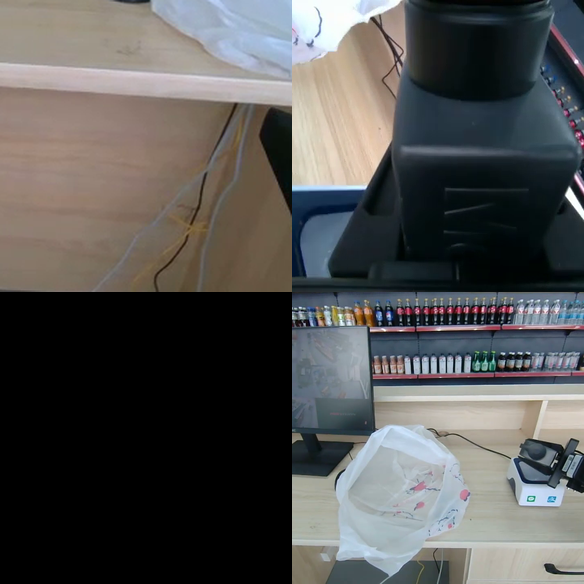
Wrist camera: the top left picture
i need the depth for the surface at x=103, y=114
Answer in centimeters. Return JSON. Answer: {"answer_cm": 82.7}
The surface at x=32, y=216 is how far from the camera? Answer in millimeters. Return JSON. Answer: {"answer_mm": 948}
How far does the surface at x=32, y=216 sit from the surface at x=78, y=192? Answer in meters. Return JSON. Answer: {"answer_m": 0.118}
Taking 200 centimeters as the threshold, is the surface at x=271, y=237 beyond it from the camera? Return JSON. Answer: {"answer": false}
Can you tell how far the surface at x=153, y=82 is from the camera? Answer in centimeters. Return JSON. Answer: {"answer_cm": 31.8}
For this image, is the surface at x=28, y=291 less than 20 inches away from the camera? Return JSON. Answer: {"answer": false}
